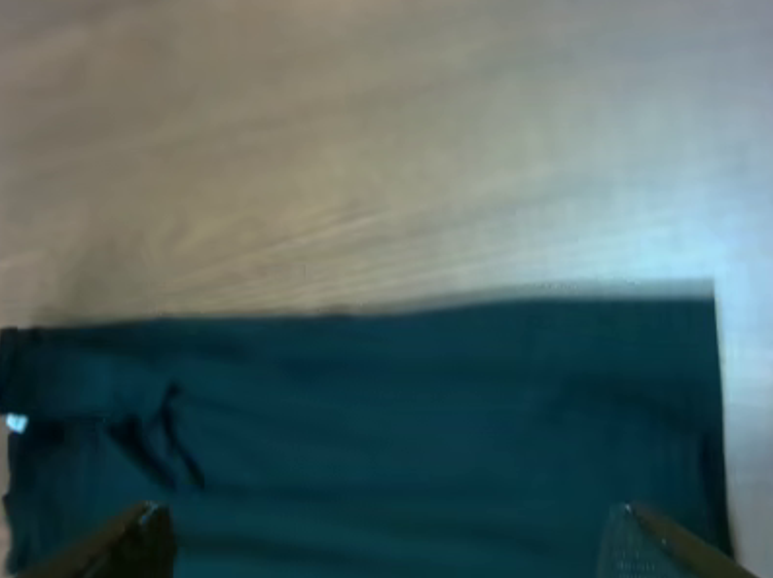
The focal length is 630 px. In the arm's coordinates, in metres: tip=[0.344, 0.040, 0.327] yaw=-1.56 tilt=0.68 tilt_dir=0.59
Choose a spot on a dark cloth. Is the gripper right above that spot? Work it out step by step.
Dark cloth: pixel (388, 460)
Going straight down, the gripper lands at: (603, 420)
Offset right in the image ≈ -0.149 m
Offset up in the image ≈ -0.032 m
Image right, in the arm's axes = (cos(yaw), sin(yaw)) = (cos(-1.56), sin(-1.56)) = (0.011, -1.000)
Image up, in the arm's axes = (-sin(yaw), cos(yaw)) = (1.000, 0.011)
Move = offset right × image right + offset up × image up = -0.149 × (0.011, -1.000) + (-0.032) × (1.000, 0.011) = (-0.034, 0.149) m
Goal = tip + move = (0.344, 0.040) + (-0.034, 0.149) = (0.310, 0.189) m
Length of the move = √((-0.034)² + 0.149²) = 0.153 m
Lined up (within 0.02 m)? 0.153 ≥ 0.02, so no
